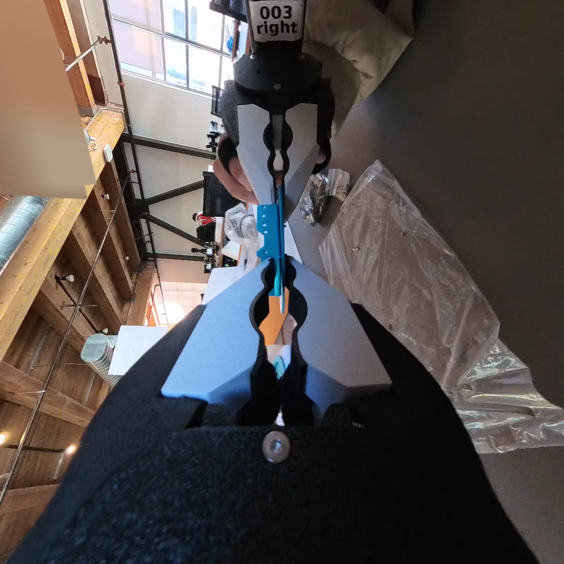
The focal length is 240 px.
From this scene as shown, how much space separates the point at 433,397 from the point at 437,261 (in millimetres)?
178

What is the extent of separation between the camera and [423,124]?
22.6 cm

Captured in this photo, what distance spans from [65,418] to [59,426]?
0.25 meters

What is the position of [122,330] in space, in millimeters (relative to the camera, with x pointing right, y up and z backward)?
(-814, -247, -1212)

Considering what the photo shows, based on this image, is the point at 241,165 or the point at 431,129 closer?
the point at 241,165

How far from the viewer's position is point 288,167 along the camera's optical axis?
164 millimetres

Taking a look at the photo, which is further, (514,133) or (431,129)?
(431,129)

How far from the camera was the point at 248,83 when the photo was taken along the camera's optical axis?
0.617 ft

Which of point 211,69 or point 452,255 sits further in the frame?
point 211,69

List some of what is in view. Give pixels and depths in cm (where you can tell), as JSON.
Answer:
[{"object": "blue anodised metal bracket", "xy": [272, 235], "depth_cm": 13.0}, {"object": "crumpled clear plastic bag", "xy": [411, 275]}]

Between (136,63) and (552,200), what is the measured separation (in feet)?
22.24

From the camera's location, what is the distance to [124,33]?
4230 mm

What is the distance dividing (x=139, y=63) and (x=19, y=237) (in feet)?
14.17

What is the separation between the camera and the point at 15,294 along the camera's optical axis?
243.4 centimetres

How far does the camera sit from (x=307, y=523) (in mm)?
40

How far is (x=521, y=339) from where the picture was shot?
0.490 feet

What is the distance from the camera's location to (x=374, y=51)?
0.851ft

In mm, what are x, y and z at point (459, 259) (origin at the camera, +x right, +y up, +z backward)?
(141, 18, -188)
